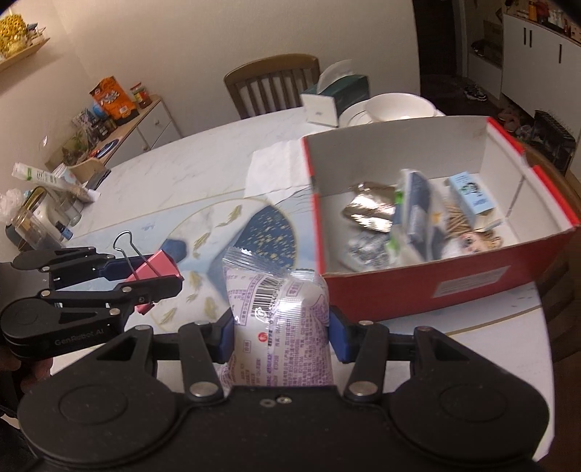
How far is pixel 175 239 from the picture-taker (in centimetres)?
43.7

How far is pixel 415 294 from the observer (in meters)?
0.218

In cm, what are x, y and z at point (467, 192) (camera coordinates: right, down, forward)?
(21.8, -6.7, 26.4)

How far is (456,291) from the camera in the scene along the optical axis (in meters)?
0.220

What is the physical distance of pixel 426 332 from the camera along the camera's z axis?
0.084m

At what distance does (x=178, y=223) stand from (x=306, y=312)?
0.403 meters

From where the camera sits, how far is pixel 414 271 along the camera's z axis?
7.22 inches

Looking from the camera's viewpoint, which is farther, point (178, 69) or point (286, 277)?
point (178, 69)

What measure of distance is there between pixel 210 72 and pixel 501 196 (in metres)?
1.273

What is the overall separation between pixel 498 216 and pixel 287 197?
12.86 inches

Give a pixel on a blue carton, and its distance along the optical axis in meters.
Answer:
(472,198), 0.257 meters

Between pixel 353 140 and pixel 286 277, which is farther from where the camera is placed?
pixel 353 140

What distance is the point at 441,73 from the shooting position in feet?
7.031

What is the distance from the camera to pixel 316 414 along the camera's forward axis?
1.93 inches

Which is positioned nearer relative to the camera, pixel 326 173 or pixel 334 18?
pixel 326 173

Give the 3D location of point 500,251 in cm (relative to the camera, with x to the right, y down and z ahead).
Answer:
(17.2, 0.3, 16.4)

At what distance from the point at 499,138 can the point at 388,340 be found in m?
0.356

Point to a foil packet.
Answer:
[370,211]

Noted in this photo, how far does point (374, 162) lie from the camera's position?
1.147ft
